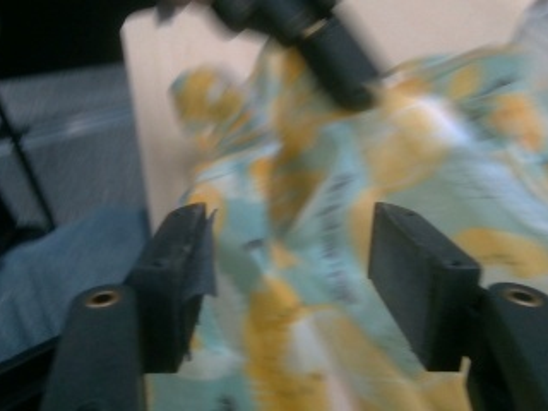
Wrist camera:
Query: Is it the point at (131,131) or the point at (365,115) that's closer to the camera?
Result: point at (365,115)
Query: Is it the point at (132,74) or the point at (43,100) that's closer to the camera?
Result: point at (132,74)
Query: Is it the point at (28,40) or the point at (434,273) that's closer to the camera?
Result: point at (434,273)
Query: What distance is the point at (416,262) from the camera at in inches? Roughly is fine.
Result: 3
Query: Measure how far the point at (416,262) and the point at (365,115) are from each other. (in inches) Roughly is fine.
Result: 4
Query: Estimate the true distance between the point at (43,100) and the point at (434,273). (in inches) Roughly is fine.
Result: 63
